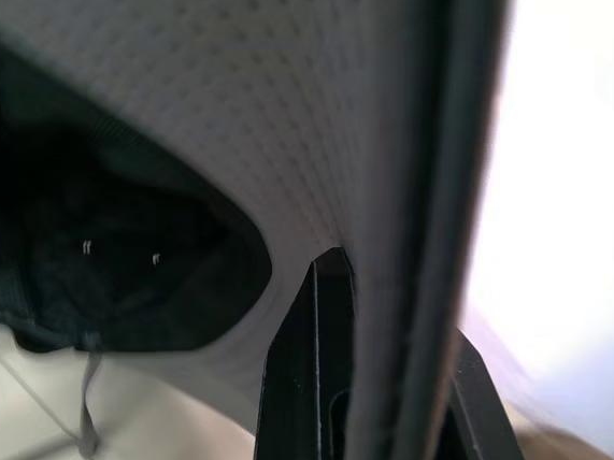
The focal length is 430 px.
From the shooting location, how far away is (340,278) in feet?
0.25

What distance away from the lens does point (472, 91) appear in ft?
0.28

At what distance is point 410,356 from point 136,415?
29.85 inches

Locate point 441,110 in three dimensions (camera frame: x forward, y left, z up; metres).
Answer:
(0.080, -0.025, 0.022)

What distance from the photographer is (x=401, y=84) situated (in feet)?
0.27

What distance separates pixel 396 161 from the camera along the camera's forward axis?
8.0 centimetres

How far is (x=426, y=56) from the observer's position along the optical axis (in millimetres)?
79

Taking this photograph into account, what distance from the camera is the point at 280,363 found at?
66 millimetres

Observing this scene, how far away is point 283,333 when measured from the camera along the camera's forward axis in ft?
0.24

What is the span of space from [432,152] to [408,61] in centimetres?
1.8

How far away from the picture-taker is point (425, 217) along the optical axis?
0.248ft

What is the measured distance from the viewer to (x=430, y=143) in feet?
0.26

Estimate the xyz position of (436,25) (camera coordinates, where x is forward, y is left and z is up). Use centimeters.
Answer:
(7.9, -2.3, 3.7)

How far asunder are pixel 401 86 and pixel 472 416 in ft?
0.19

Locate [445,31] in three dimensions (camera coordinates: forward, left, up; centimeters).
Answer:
(7.9, -2.5, 3.6)
